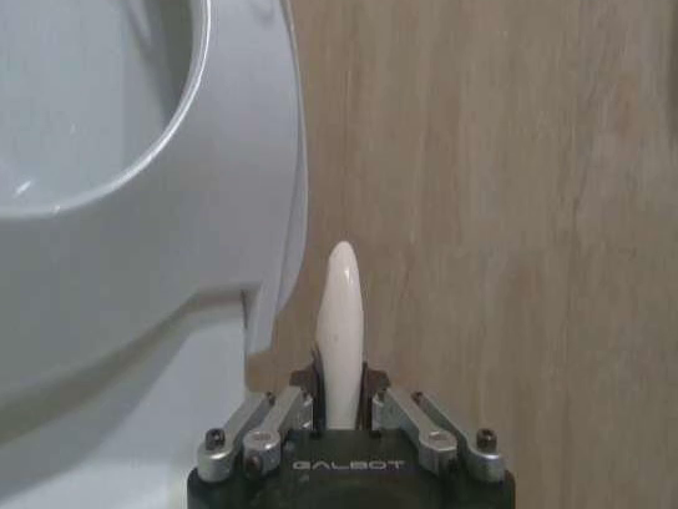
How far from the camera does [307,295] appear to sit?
2.299 ft

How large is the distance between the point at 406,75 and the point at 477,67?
0.103m

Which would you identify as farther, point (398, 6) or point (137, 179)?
point (398, 6)

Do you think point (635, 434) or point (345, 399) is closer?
point (345, 399)

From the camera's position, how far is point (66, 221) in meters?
0.175

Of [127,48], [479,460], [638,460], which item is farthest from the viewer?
[638,460]

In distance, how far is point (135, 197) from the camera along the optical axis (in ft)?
0.669

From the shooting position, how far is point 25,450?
189 millimetres

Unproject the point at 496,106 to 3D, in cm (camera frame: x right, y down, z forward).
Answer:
(21.2, -15.0, 55.5)

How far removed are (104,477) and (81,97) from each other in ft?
0.535

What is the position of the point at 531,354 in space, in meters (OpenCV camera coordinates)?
(0.249, 0.098, 0.534)

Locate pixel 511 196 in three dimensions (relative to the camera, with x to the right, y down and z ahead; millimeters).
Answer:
(228, -58, 546)

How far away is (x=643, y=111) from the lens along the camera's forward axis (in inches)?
18.90

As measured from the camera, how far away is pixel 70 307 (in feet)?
0.611

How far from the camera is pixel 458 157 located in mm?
580

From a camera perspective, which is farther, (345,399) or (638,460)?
(638,460)

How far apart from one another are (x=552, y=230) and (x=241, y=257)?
420 mm

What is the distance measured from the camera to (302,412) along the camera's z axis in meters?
0.153

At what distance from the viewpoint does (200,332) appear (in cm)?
26.4

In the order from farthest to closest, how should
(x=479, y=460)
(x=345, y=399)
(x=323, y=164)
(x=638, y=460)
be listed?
(x=323, y=164)
(x=638, y=460)
(x=345, y=399)
(x=479, y=460)

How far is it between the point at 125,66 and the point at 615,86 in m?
0.527

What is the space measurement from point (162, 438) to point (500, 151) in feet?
1.599

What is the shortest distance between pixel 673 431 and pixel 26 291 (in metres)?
0.603
